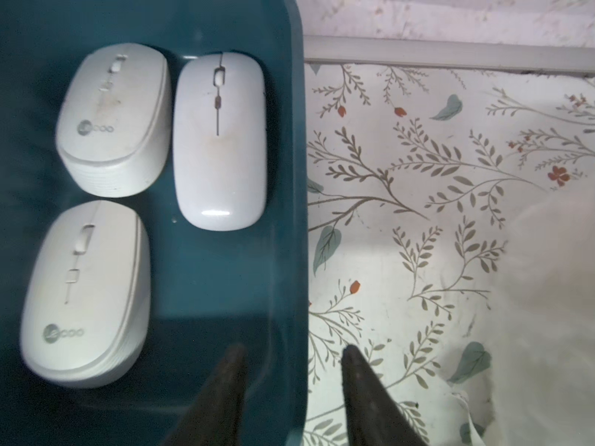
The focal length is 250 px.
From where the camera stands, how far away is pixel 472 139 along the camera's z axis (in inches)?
7.45

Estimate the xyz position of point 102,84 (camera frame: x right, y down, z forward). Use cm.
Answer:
(-11.7, -7.7, 14.5)

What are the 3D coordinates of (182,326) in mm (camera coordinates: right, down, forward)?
(-73, 61, 158)

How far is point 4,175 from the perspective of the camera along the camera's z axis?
129 mm

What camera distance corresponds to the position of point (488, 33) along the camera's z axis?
0.223 meters

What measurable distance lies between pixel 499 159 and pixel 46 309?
301mm

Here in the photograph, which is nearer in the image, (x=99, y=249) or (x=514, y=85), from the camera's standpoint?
(x=99, y=249)

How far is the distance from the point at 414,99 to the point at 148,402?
26.3cm

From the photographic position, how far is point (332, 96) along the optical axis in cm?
18.7

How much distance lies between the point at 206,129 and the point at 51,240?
0.106 metres

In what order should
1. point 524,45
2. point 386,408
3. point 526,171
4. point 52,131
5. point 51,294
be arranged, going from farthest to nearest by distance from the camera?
point 524,45 > point 526,171 > point 52,131 > point 51,294 > point 386,408

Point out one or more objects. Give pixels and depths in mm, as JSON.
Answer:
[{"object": "fluffy plush toy", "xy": [576, 289], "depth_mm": 69}]

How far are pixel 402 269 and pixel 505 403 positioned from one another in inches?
3.62

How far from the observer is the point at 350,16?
0.205 meters

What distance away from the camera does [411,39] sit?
221 millimetres

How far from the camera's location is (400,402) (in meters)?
0.163

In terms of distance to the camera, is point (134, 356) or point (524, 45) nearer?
point (134, 356)

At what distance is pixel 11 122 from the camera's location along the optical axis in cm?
13.2
